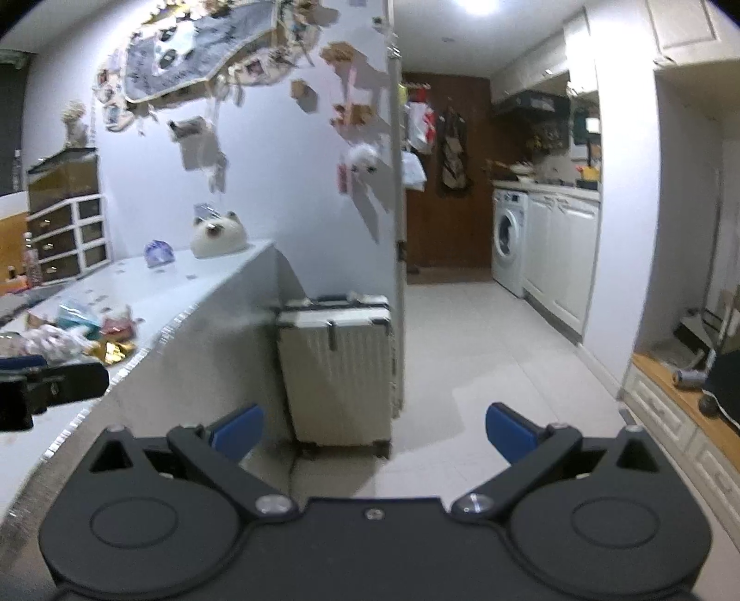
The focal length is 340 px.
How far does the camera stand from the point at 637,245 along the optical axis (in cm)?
116.3

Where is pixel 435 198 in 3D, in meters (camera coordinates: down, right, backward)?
(-1.150, 0.543, -3.048)

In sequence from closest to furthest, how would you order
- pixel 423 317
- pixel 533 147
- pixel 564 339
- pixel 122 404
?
pixel 122 404, pixel 564 339, pixel 423 317, pixel 533 147

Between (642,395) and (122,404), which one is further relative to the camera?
(642,395)

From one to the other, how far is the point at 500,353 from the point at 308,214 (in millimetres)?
1308

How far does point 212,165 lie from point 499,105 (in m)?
2.679

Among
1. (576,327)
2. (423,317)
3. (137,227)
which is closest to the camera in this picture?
(137,227)

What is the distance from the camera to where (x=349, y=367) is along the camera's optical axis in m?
1.041

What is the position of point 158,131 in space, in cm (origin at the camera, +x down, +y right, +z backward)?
(-69.0, -79.7, -92.3)

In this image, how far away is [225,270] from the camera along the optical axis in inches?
29.78

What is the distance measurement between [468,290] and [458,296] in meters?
0.179

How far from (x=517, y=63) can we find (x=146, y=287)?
290.4 centimetres

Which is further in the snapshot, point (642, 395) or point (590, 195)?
point (590, 195)

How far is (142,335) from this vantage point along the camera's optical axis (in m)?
0.432

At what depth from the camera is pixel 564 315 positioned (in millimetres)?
1917

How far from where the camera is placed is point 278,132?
3.179ft

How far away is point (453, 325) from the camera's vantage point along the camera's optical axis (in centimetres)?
221.7

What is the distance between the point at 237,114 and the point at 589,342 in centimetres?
193.9

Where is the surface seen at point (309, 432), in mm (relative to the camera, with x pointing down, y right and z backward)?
(389, -238, -1147)

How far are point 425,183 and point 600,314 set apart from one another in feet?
6.747

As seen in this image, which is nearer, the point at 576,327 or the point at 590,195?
the point at 590,195

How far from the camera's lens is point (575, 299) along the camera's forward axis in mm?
1783

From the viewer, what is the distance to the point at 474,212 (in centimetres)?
310.1
